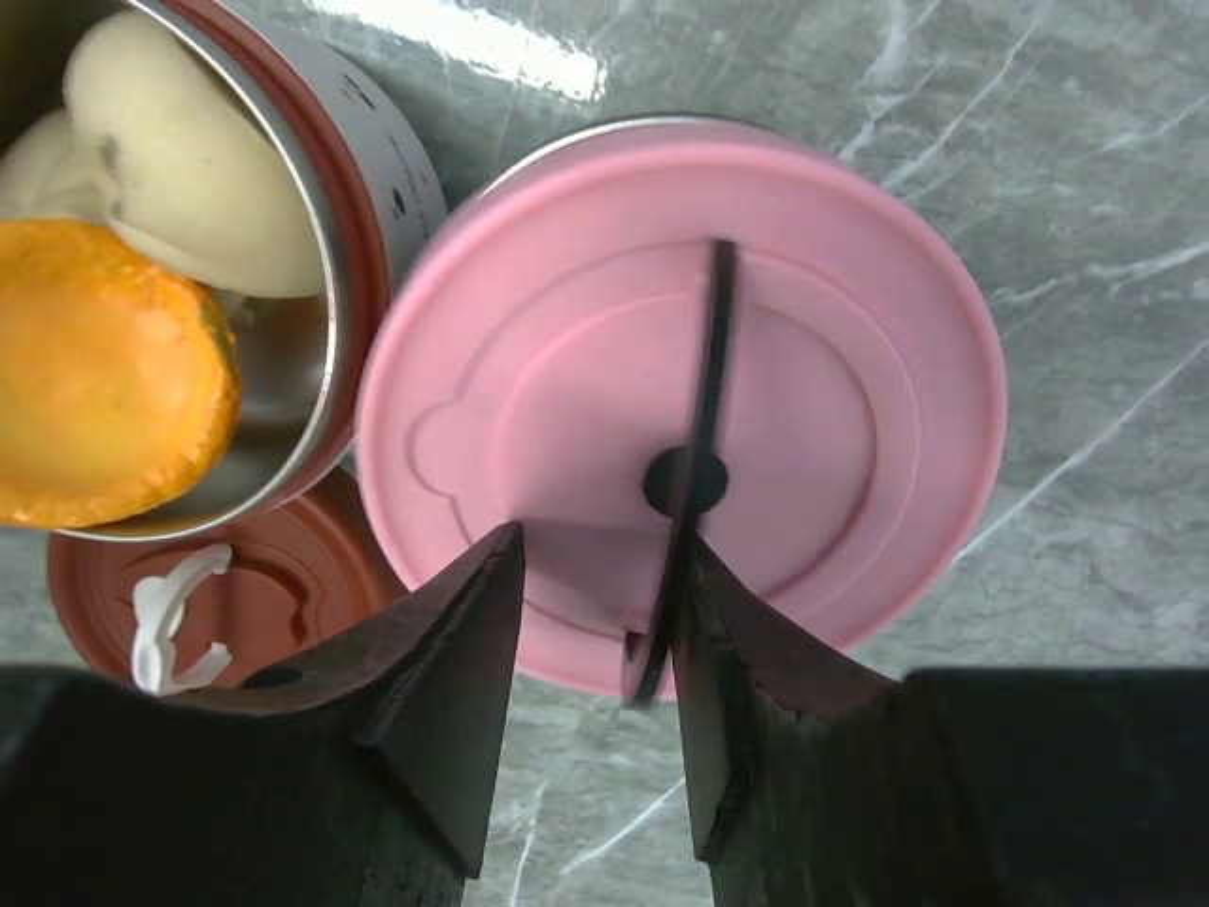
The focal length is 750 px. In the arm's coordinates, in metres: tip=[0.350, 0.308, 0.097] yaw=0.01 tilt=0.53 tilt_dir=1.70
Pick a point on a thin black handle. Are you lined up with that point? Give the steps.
Thin black handle: pixel (711, 363)
Spot straight below the gripper: (592, 541)
Offset right in the image ≈ 0.022 m
Offset up in the image ≈ 0.039 m
Image right, in the arm's axes = (cos(yaw), sin(yaw)) = (cos(0.01), sin(0.01)) = (1.000, 0.010)
Image up, in the arm's axes = (-sin(yaw), cos(yaw)) = (-0.010, 1.000)
Move = offset right × image right + offset up × image up = 0.022 × (1.000, 0.010) + 0.039 × (-0.010, 1.000) = (0.022, 0.039) m
Target = tip + move = (0.350, 0.308) + (0.022, 0.039) = (0.372, 0.347) m
Distance to move = √(0.022² + 0.039²) = 0.045 m
Lined up (within 0.02 m)? 0.045 ≥ 0.02, so no
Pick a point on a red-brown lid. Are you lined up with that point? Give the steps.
Red-brown lid: pixel (286, 569)
Spot straight below the gripper: (592, 541)
Offset right in the image ≈ -0.106 m
Offset up in the image ≈ -0.048 m
Image right, in the arm's axes = (cos(yaw), sin(yaw)) = (cos(0.01), sin(0.01)) = (1.000, 0.010)
Image up, in the arm's axes = (-sin(yaw), cos(yaw)) = (-0.010, 1.000)
Move = offset right × image right + offset up × image up = -0.106 × (1.000, 0.010) + (-0.048) × (-0.010, 1.000) = (-0.106, -0.049) m
Target = tip + move = (0.350, 0.308) + (-0.106, -0.049) = (0.244, 0.259) m
Distance to move = √((-0.106)² + (-0.049)²) = 0.117 m
Lined up (within 0.02 m)? 0.117 ≥ 0.02, so no
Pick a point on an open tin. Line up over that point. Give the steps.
Open tin: pixel (369, 180)
Spot straight below the gripper: (592, 541)
Offset right in the image ≈ -0.045 m
Offset up in the image ≈ 0.068 m
Image right, in the arm's axes = (cos(yaw), sin(yaw)) = (cos(0.01), sin(0.01)) = (1.000, 0.010)
Image up, in the arm's axes = (-sin(yaw), cos(yaw)) = (-0.010, 1.000)
Move = offset right × image right + offset up × image up = -0.045 × (1.000, 0.010) + 0.068 × (-0.010, 1.000) = (-0.046, 0.068) m
Target = tip + move = (0.350, 0.308) + (-0.046, 0.068) = (0.304, 0.376) m
Distance to move = √((-0.046)² + 0.068²) = 0.082 m
Lined up before moving (within 0.02 m)? 0.082 ≥ 0.02, so no
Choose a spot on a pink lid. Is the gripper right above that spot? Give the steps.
Pink lid: pixel (813, 361)
Spot straight below the gripper: (592, 541)
Offset right in the image ≈ 0.040 m
Offset up in the image ≈ 0.038 m
Image right, in the arm's axes = (cos(yaw), sin(yaw)) = (cos(0.01), sin(0.01)) = (1.000, 0.010)
Image up, in the arm's axes = (-sin(yaw), cos(yaw)) = (-0.010, 1.000)
Move = offset right × image right + offset up × image up = 0.040 × (1.000, 0.010) + 0.038 × (-0.010, 1.000) = (0.040, 0.038) m
Target = tip + move = (0.350, 0.308) + (0.040, 0.038) = (0.390, 0.346) m
Distance to move = √(0.040² + 0.038²) = 0.055 m
Lined up (within 0.02 m)? 0.055 ≥ 0.02, so no
